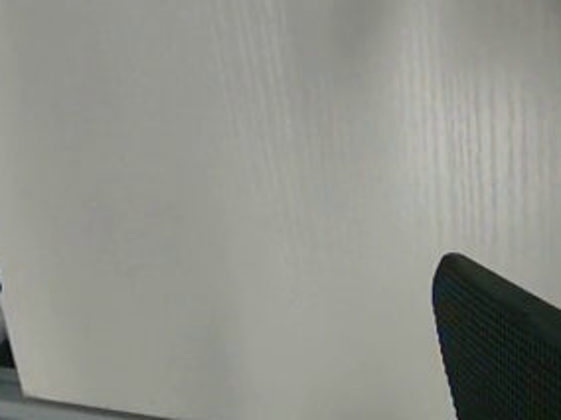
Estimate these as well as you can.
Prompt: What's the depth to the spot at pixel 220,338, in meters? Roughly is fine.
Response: Somewhere near 0.34 m.

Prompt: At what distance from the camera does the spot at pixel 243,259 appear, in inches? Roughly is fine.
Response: I'd estimate 12 in.

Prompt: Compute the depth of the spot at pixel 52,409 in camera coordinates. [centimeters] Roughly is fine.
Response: The camera is 39 cm from the spot at pixel 52,409.

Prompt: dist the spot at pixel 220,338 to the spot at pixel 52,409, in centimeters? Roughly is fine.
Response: About 11 cm, straight-line.

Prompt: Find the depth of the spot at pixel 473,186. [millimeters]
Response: Looks like 272 mm.

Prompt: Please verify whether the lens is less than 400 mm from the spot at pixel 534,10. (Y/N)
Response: Y

